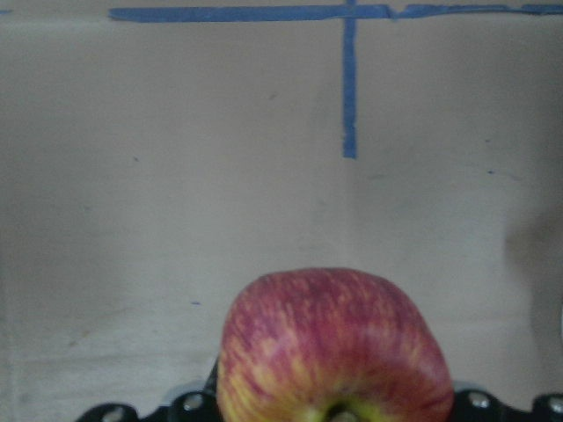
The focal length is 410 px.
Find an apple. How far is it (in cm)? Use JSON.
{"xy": [325, 345], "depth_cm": 10.4}
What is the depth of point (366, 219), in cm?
30.1
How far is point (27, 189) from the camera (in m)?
0.278
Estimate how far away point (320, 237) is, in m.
0.299
